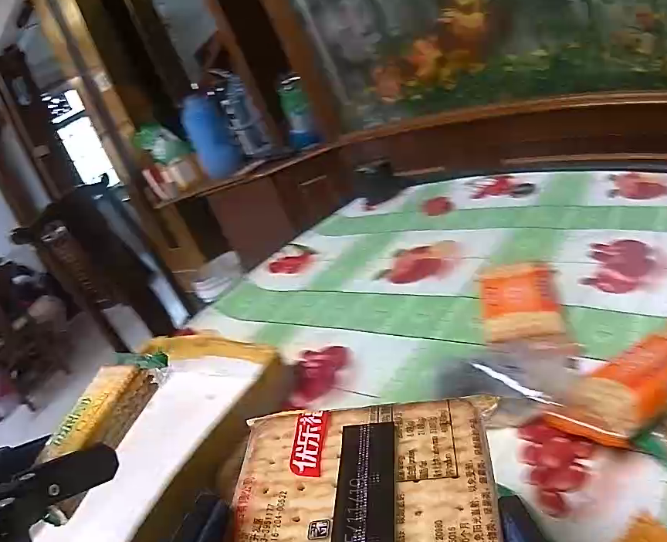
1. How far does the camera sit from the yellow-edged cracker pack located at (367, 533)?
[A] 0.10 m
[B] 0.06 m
[A] 0.10 m
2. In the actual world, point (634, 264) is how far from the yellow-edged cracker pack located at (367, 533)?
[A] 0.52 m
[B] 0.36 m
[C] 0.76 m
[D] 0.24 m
[B] 0.36 m
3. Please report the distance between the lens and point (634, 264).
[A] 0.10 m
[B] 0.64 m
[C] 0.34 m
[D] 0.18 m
[C] 0.34 m
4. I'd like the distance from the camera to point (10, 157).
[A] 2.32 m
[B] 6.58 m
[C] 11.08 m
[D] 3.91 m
[D] 3.91 m
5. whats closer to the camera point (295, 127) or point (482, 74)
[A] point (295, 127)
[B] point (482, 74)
[B] point (482, 74)
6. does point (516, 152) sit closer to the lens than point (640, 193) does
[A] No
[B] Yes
[A] No
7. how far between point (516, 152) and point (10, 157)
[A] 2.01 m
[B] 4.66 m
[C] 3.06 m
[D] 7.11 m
[B] 4.66 m
